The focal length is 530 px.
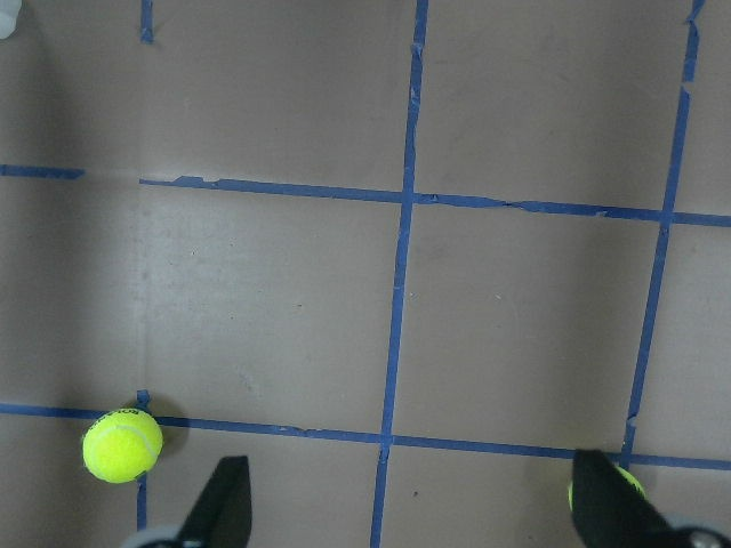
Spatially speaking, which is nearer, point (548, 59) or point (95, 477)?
point (548, 59)

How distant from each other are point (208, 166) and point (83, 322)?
0.200m

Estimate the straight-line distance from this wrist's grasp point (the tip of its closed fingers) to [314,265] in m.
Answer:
0.353

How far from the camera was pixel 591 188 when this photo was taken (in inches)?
18.96

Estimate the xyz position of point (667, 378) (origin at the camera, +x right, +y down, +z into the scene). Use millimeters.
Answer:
(286, 105, 509)

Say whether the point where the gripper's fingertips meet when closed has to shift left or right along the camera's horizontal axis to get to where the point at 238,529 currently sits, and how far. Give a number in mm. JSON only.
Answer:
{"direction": "left", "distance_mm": 45}

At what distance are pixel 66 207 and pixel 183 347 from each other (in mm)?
172

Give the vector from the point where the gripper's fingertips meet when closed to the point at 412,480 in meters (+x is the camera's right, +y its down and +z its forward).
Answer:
(0.030, 0.152, 0.374)

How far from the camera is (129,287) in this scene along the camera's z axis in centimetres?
50.9

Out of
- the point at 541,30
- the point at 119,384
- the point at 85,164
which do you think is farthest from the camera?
the point at 119,384

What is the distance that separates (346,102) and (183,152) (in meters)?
0.158

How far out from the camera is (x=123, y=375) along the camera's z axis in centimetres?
52.4

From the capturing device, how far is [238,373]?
1.708 feet

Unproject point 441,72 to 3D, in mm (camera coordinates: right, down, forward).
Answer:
(61, -176, 468)

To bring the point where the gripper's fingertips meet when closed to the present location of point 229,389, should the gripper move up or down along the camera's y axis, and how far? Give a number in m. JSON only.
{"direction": "down", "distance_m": 0.059}

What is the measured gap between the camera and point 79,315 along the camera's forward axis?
0.515 metres

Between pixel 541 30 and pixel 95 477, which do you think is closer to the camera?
pixel 541 30

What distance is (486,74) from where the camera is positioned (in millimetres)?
468

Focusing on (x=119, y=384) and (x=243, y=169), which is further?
(x=119, y=384)

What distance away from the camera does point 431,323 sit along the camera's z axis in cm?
50.7

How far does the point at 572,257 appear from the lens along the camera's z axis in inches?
19.39

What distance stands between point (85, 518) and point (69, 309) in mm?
226

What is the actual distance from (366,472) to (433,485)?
2.74 inches

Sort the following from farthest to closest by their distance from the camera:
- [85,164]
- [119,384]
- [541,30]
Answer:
[119,384], [85,164], [541,30]

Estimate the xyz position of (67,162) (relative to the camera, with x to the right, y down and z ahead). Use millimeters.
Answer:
(-284, -101, 491)

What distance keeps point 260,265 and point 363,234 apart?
0.102m

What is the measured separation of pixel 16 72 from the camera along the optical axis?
1.571ft
